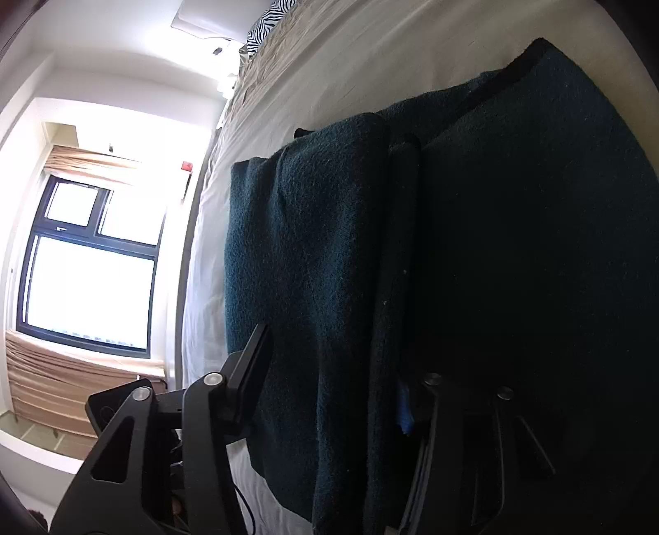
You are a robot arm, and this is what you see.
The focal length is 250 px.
From where this photo was taken, how far away is the point at (x=536, y=336), in m? Use a full sentence.

The point at (x=536, y=336) is at a depth of 0.069 metres.

Is the point at (x=206, y=351) nearer than 0.54 metres to the camera or not?

Yes.

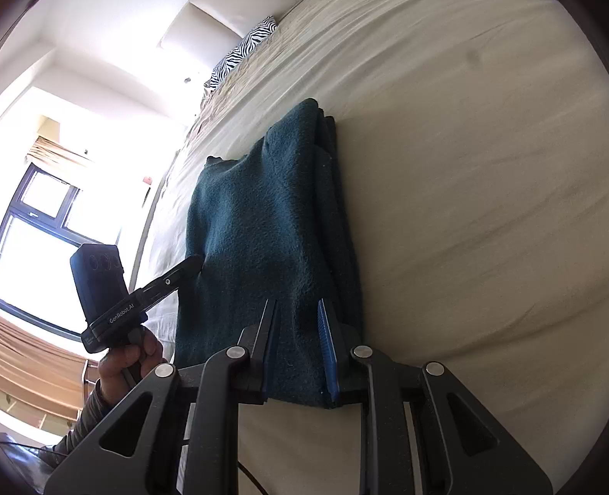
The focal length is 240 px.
From where this photo was taken, how far away is the point at (x=252, y=344), in m? Use a full sentence.

The point at (x=252, y=344) is at a depth of 0.083 metres.

Is the point at (x=356, y=245) nearer than 0.09 metres to the camera or not?

No.

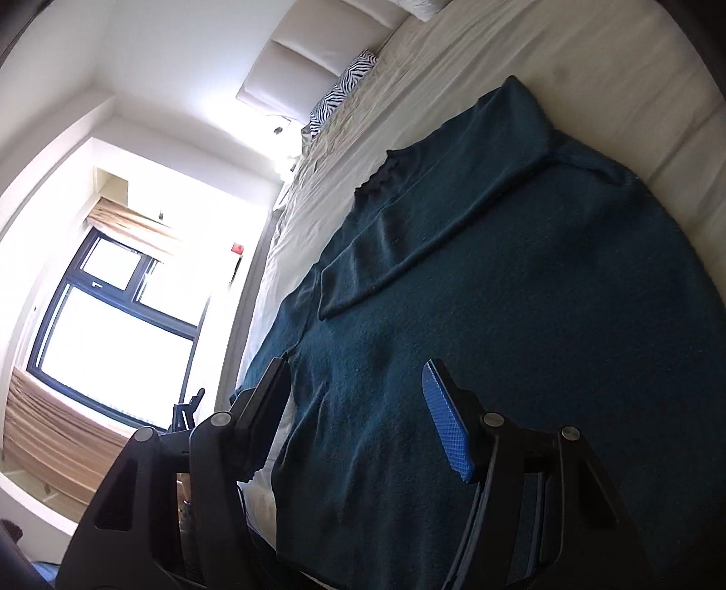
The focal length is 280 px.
From where this photo was taken, how far away is the point at (x=181, y=331), in m? Use a full sentence.

The point at (x=181, y=331) is at a depth of 2.332 metres.

Is the point at (x=399, y=87) nearer than 1 metre to the camera or not?

Yes.

